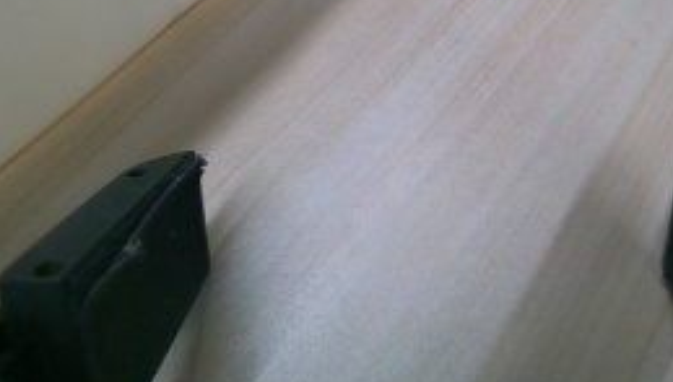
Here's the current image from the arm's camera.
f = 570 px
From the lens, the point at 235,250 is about 10.5 centimetres away.
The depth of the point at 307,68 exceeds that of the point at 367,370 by 2.5 centimetres.
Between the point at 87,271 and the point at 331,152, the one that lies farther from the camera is the point at 331,152.
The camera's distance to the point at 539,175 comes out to 10.8 centimetres.
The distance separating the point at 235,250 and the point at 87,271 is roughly 4.3 centimetres.
